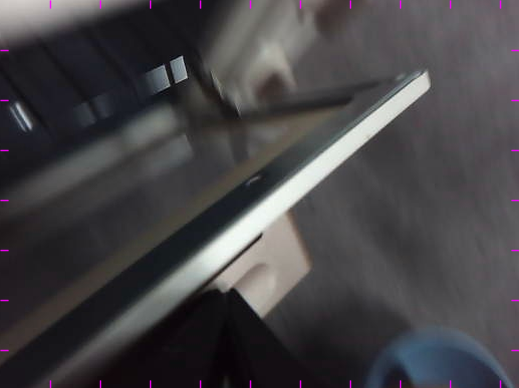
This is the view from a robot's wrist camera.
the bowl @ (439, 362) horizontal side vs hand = Right.
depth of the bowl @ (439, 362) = 29.4 cm.
